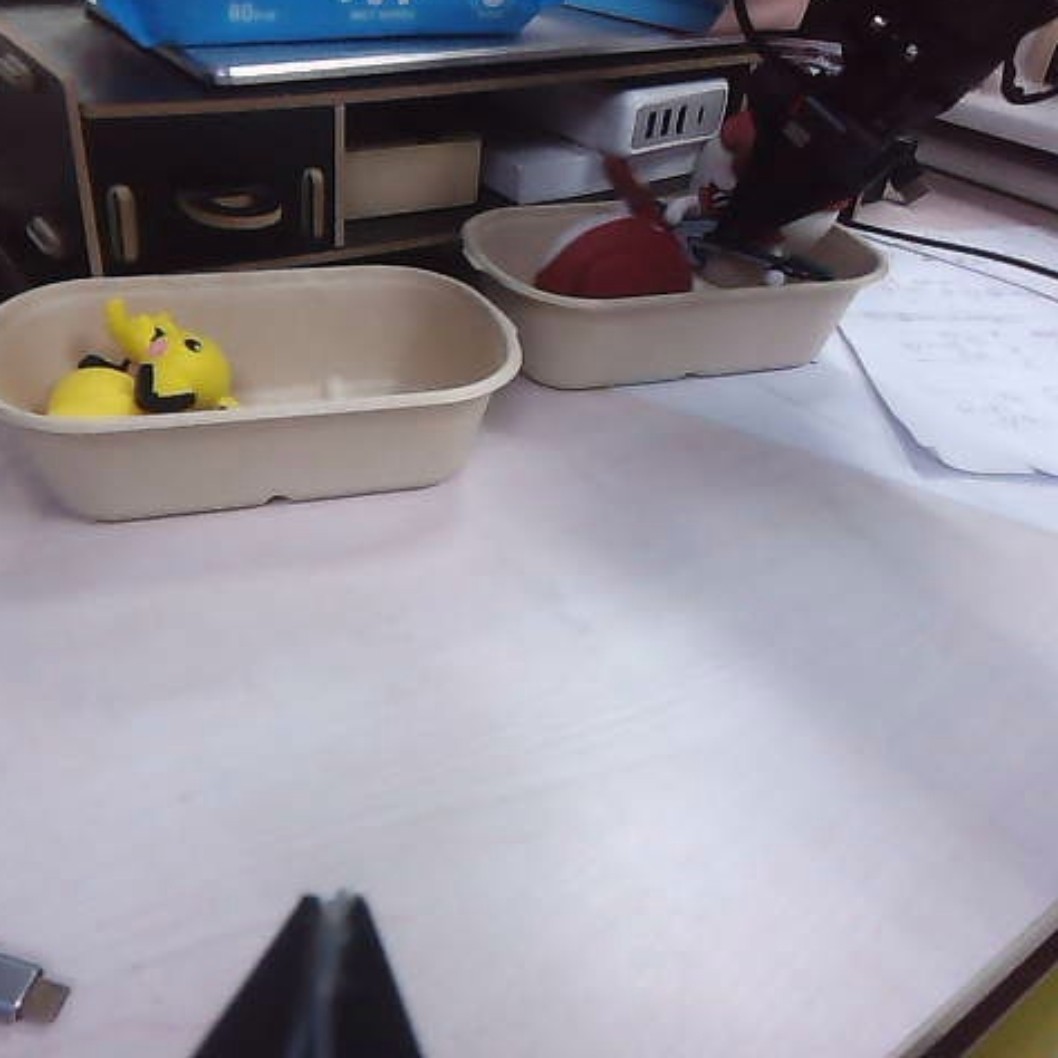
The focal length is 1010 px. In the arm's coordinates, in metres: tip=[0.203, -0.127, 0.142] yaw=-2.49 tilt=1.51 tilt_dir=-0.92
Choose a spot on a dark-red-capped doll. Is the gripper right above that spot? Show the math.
Dark-red-capped doll: pixel (610, 260)
Spot straight below the gripper: below the image
Gap right in the image ≈ 0.077 m
Gap up in the image ≈ 0.344 m
Image right, in the arm's axes = (cos(yaw), sin(yaw)) = (cos(-2.49), sin(-2.49)) = (-0.795, -0.606)
Image up, in the arm's axes = (-sin(yaw), cos(yaw)) = (0.606, -0.795)
Move = gap right × image right + gap up × image up = 0.077 × (-0.795, -0.606) + 0.344 × (0.606, -0.795) = (0.147, -0.320) m
Goal = tip + move = (0.203, -0.127) + (0.147, -0.320) = (0.350, -0.447) m
Length of the move = √(0.147² + (-0.320)²) = 0.352 m
Lined up (within 0.02 m)? 0.352 ≥ 0.02, so no
